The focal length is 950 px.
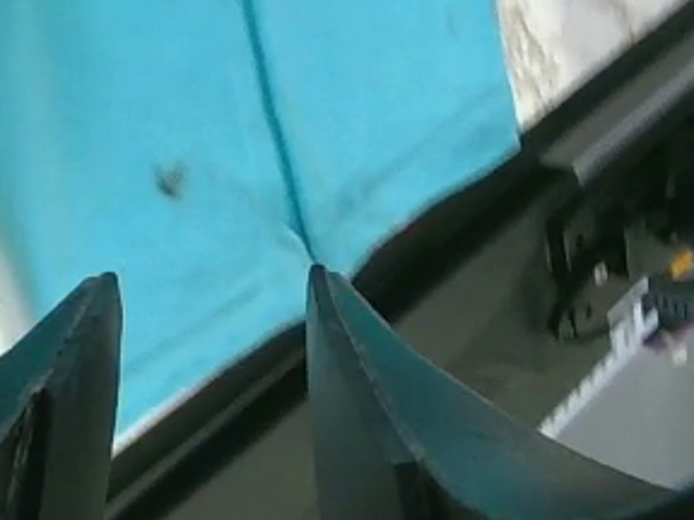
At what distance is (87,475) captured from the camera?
0.111 m

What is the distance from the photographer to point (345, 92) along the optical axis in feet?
1.028

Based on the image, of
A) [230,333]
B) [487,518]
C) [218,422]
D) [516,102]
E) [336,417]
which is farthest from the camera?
[516,102]

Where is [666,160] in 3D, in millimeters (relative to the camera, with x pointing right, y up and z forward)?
(150, 49, 469)

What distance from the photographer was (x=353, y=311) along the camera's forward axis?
12.9 cm

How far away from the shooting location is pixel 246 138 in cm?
28.9

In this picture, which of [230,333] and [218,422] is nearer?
[230,333]

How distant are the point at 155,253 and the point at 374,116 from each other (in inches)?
3.74

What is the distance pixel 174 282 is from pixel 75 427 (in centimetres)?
18.5

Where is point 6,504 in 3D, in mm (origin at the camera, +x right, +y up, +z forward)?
(-26, -19, 71)

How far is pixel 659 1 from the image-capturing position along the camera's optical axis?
450 millimetres

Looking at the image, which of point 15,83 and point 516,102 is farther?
point 516,102

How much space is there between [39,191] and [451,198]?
0.616 ft

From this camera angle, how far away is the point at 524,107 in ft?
1.299

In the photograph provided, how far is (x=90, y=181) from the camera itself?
25.3 centimetres

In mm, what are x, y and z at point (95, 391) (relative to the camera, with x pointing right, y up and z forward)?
(-31, -16, 115)

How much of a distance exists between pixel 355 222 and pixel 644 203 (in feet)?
0.637

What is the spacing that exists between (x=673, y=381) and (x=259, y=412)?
308 mm

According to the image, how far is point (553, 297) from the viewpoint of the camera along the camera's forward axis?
1.463ft

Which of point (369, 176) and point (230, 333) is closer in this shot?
point (230, 333)

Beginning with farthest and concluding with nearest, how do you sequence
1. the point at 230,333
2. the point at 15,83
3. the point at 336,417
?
the point at 230,333 → the point at 15,83 → the point at 336,417

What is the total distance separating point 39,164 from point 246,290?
0.281 ft

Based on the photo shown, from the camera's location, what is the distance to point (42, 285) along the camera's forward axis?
0.836 ft
